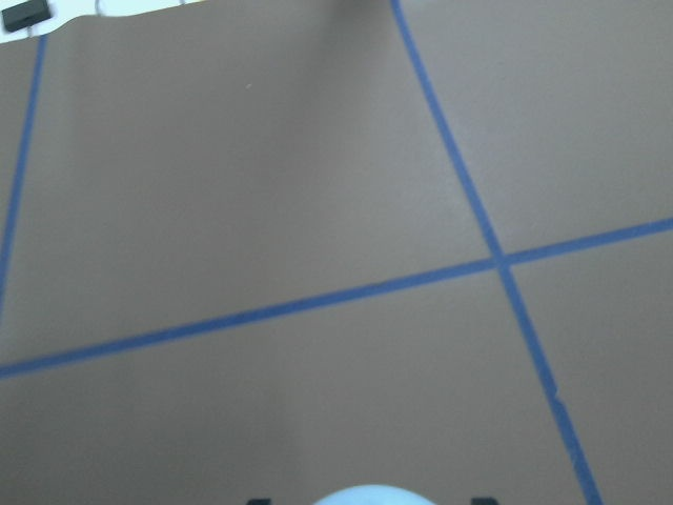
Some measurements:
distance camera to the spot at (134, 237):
41.5 cm
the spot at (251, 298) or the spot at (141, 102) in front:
the spot at (251, 298)
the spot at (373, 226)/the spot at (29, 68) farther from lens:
the spot at (29, 68)
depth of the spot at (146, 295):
38.7 cm
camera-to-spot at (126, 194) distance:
43.8 cm
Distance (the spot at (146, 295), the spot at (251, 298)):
8.6 cm
